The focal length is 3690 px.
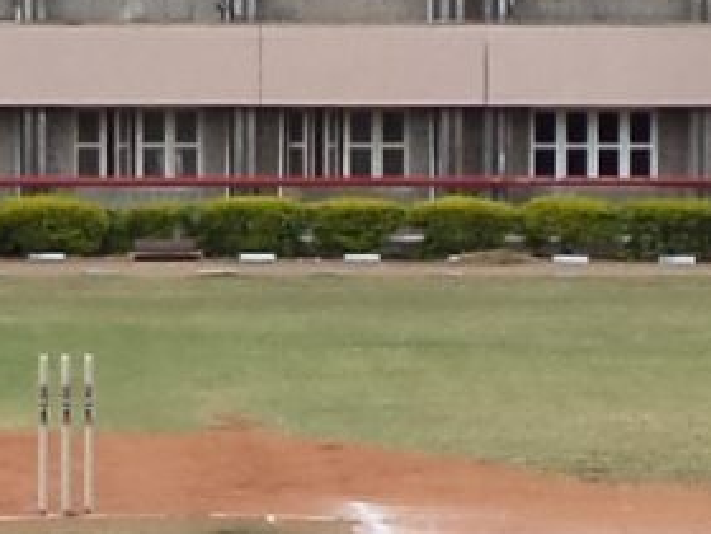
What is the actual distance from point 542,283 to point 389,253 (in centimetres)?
765

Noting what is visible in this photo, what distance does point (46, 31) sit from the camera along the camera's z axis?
64250 mm

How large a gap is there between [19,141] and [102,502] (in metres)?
42.1

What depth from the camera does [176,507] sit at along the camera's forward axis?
23.2m

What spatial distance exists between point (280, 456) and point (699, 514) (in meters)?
4.44

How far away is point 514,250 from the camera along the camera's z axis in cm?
6170

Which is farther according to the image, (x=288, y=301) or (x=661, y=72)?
(x=661, y=72)

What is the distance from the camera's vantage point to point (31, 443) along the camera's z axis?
27.5 m

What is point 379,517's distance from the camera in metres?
22.8

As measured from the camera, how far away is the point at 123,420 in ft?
97.8

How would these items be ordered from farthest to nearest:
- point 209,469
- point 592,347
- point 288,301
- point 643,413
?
point 288,301 > point 592,347 > point 643,413 > point 209,469

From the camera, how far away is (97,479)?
81.5ft

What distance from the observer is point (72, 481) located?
24488 millimetres

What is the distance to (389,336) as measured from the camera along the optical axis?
42.1m

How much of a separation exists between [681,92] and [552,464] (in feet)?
129

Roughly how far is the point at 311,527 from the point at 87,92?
4296 cm

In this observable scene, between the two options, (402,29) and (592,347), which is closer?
(592,347)

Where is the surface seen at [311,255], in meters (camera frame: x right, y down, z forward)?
(-0.75, -0.19, 62.02)

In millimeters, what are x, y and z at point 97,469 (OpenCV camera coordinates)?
(-1790, 1402, 25591)

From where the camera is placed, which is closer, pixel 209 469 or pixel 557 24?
pixel 209 469

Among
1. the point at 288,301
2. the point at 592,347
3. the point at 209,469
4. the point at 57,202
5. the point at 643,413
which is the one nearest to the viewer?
the point at 209,469

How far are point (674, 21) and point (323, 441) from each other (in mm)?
38575

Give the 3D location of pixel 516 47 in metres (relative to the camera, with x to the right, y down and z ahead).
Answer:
(2.81, -3.83, 64.98)
